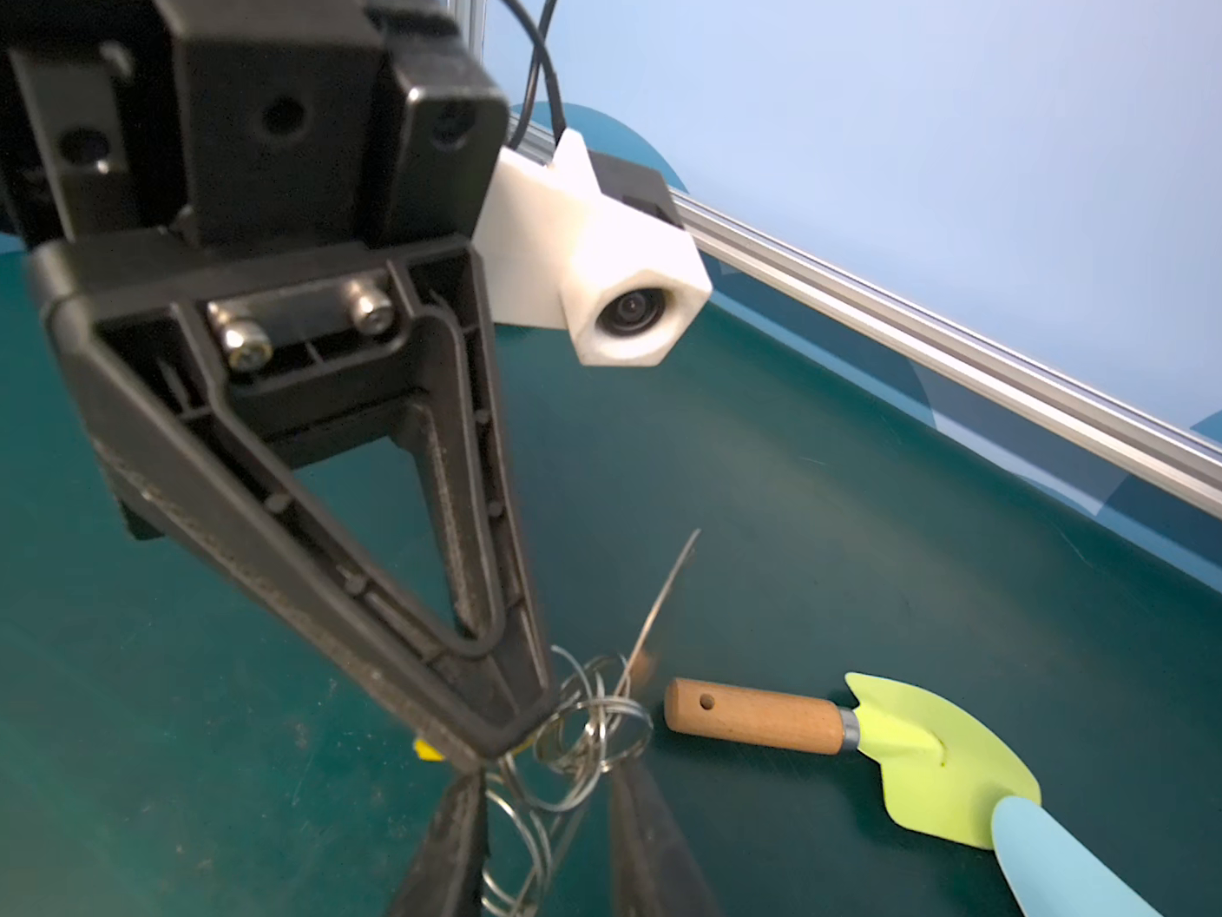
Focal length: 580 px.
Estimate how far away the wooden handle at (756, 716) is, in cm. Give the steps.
Real size ≈ 8.3 cm
Opposite edges: (665, 704), (843, 729)
Size in pixels = √((843 − 665)² + (729 − 704)²) = 180 px
Distance from the camera = focal length × real size / size in pixels = 580 × 8.3 / 180 = 26.7 cm
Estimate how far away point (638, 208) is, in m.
0.153
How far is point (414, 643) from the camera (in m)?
0.088
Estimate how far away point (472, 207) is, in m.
0.106
